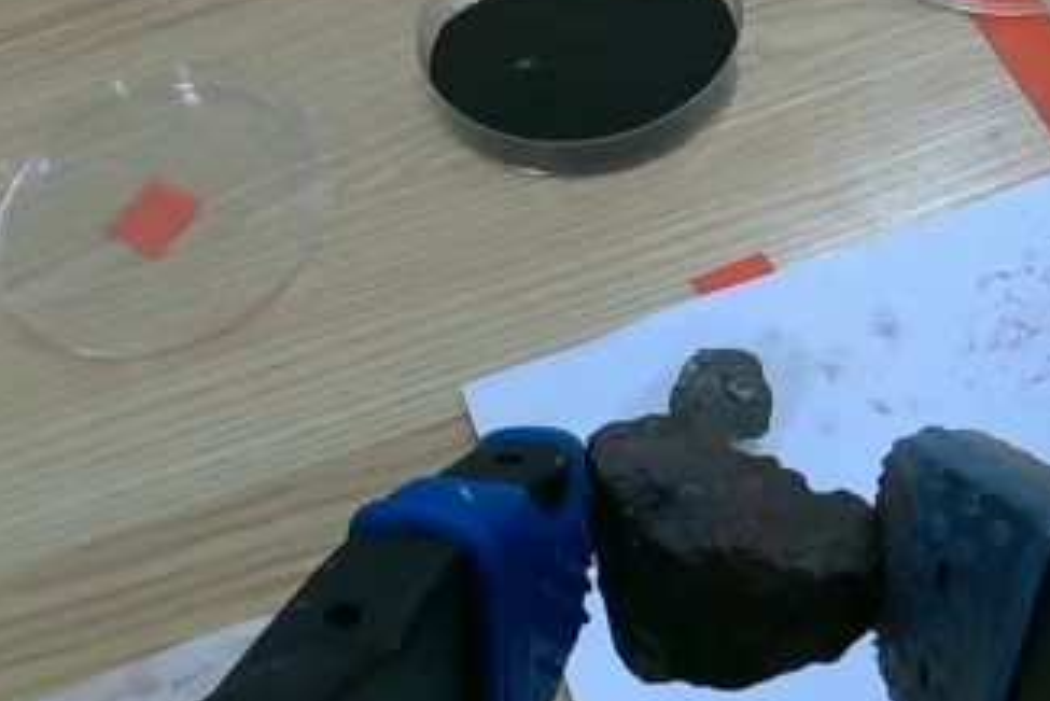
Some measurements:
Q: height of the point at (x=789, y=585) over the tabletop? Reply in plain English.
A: It's 13.5 centimetres up.
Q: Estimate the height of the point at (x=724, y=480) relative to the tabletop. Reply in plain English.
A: Its height is 13.2 centimetres.
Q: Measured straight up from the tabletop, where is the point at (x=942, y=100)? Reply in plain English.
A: Its height is 0.0 centimetres.
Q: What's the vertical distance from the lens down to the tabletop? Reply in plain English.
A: The camera is at 25.5 centimetres.
